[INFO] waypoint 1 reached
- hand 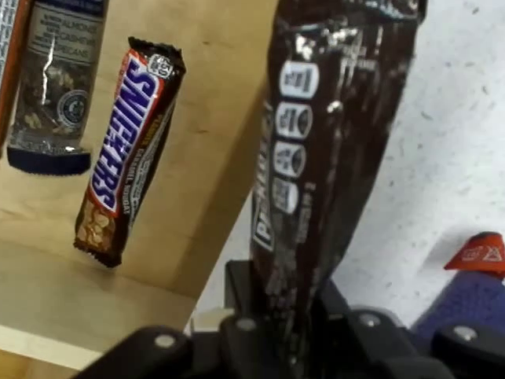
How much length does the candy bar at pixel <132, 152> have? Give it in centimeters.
About 12.3 cm.
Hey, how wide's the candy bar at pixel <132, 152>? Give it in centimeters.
About 3.2 cm.
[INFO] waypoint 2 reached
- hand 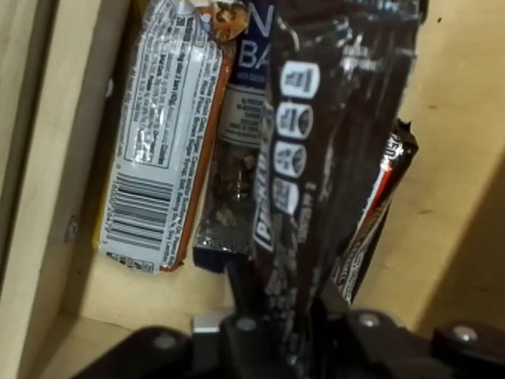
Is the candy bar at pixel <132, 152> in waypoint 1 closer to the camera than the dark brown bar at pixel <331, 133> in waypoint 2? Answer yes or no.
No.
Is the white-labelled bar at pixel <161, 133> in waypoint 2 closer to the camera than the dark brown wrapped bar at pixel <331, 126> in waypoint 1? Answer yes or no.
No.
